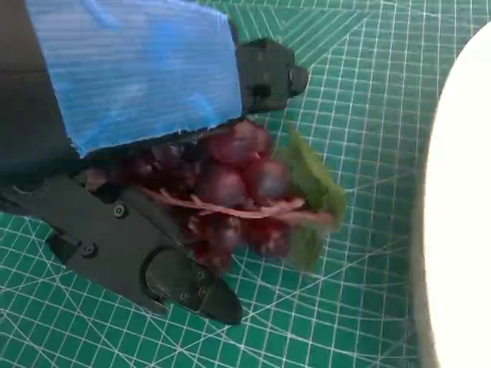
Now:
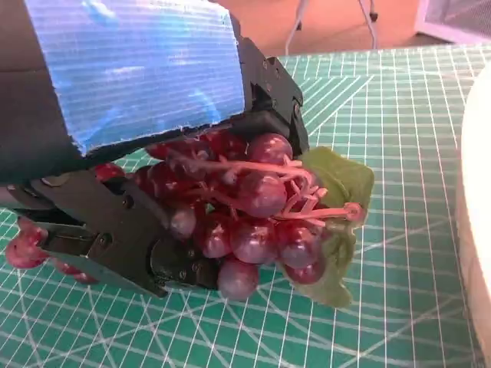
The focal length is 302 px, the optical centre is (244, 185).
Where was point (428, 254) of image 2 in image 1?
[391, 201]
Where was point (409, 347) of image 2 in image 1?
[362, 273]
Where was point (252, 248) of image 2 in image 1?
moved
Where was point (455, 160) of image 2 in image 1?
[431, 115]
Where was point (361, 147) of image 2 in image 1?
[349, 94]
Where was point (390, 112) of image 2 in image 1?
[383, 57]
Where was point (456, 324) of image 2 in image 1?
[400, 258]
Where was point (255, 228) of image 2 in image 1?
moved
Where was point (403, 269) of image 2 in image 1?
[368, 212]
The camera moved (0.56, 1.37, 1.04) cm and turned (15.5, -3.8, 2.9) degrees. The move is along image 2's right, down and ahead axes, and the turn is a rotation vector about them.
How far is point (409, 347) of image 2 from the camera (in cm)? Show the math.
Match in image 1: (362, 273)
Lens distortion: small
Corrected for the turn = (362, 273) rotated by (-15.5, 3.8, -2.9) degrees = (410, 368)
Parallax in y = 368 - 347 = 21 px
Pixels from centre = 368 - 185 = 183 px
Depth = (focal length · move down - pixels from centre · move ahead) / parallax = (302 · 1.37 - 183 · 1.04) / 21 = (413.74 - 190.32) / 21 = 223.42 / 21 = 10.6 cm
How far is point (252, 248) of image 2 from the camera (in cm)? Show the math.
Match in image 1: it moved, so can't triangulate
Estimated depth ≈ 10.2 cm
